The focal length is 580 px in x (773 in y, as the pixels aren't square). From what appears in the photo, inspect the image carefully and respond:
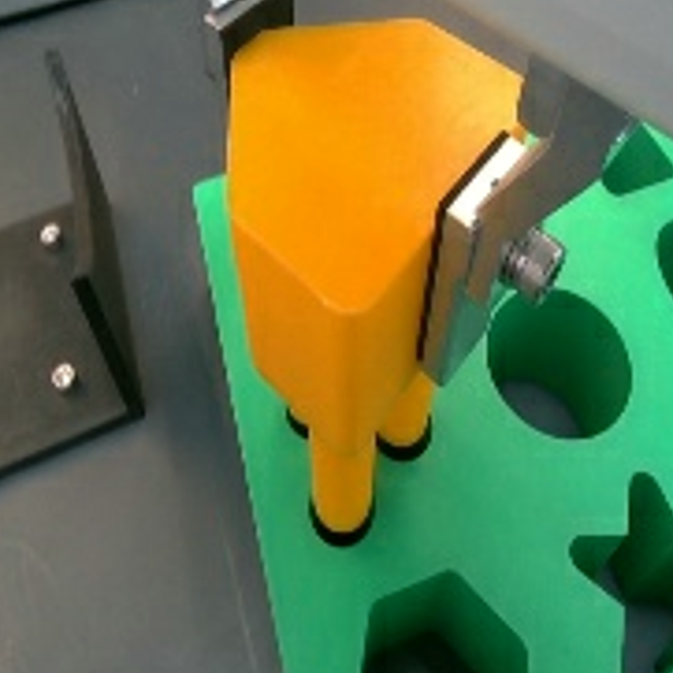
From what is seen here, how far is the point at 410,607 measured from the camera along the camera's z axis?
19.3cm

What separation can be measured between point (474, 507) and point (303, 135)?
11.2cm

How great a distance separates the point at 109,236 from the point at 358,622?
20.5 centimetres

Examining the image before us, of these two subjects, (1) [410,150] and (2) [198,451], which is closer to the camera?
(1) [410,150]

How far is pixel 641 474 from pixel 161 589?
18.2cm

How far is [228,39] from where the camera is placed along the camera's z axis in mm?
136

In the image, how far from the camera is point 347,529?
7.04 inches

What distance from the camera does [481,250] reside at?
110mm

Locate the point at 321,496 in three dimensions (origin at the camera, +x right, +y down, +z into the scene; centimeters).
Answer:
(-0.4, 3.6, 17.0)

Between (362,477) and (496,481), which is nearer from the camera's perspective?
(362,477)

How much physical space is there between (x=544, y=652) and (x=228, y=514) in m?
0.131

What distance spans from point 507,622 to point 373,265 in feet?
0.358

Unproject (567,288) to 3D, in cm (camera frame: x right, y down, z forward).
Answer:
(9.1, -1.4, 23.2)

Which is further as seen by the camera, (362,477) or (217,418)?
(217,418)

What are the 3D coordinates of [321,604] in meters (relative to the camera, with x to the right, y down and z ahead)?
(-0.005, 0.062, 0.177)

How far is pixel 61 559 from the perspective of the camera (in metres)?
0.236

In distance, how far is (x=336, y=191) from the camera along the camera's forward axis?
0.116 meters

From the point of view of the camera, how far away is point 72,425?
0.259 m

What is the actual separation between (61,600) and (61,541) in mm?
20

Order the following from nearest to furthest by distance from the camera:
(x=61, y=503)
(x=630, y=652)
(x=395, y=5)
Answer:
(x=630, y=652), (x=61, y=503), (x=395, y=5)

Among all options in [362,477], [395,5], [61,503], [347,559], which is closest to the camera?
[362,477]

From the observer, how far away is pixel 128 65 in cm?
39.4

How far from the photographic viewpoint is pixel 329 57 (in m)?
0.137
